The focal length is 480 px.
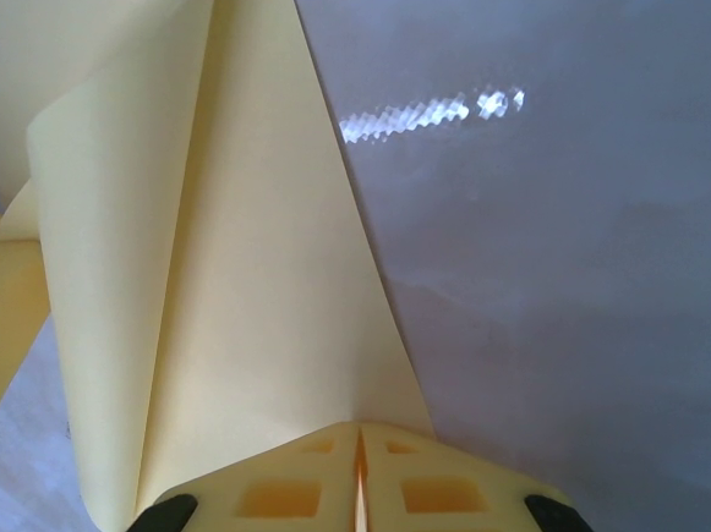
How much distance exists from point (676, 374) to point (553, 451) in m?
0.02

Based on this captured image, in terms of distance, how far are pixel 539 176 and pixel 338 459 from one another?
0.166ft

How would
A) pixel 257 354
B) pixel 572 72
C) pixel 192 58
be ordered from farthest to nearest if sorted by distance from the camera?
pixel 257 354
pixel 192 58
pixel 572 72

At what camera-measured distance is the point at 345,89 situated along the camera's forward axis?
70 mm

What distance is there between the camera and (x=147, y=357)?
0.357 feet

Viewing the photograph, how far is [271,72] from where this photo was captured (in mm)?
74

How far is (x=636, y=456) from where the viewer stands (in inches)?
2.79

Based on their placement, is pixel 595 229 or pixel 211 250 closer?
pixel 595 229

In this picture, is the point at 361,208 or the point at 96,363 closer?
the point at 361,208

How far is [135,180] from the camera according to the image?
0.09 metres

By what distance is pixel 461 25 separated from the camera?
60mm

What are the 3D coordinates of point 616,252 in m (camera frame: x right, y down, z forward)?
(0.034, -0.002, 0.062)

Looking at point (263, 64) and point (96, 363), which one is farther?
point (96, 363)

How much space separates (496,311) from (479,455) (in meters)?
0.03

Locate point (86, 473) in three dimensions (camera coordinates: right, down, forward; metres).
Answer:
(-0.070, 0.054, 0.125)

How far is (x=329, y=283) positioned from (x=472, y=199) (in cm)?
2.9

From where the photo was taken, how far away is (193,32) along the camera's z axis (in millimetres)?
76

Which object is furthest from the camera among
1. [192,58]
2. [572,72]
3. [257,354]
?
[257,354]

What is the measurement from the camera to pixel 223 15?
0.07 meters

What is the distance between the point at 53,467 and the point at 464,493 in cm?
16.0

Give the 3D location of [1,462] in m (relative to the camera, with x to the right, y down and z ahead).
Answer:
(-0.139, 0.077, 0.189)

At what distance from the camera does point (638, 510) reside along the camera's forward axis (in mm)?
74

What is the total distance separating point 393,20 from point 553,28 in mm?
21
